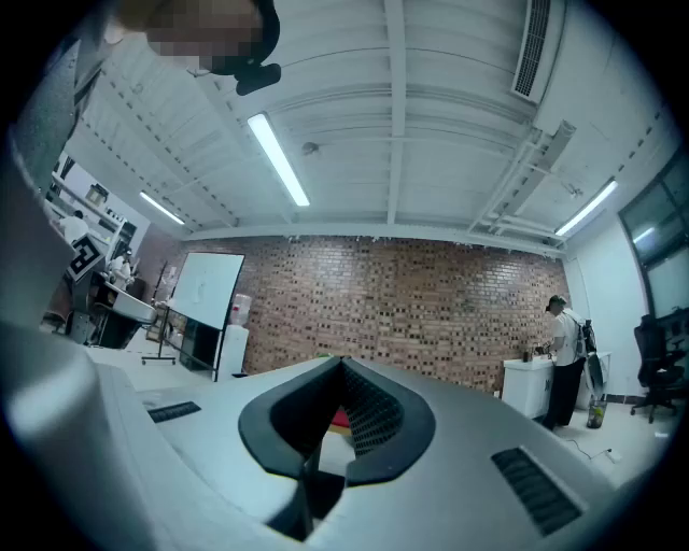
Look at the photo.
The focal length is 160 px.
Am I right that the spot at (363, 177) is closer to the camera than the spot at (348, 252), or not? yes
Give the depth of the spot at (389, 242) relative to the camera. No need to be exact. 2.5 meters
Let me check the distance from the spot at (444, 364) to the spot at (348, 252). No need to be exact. 2.1 meters
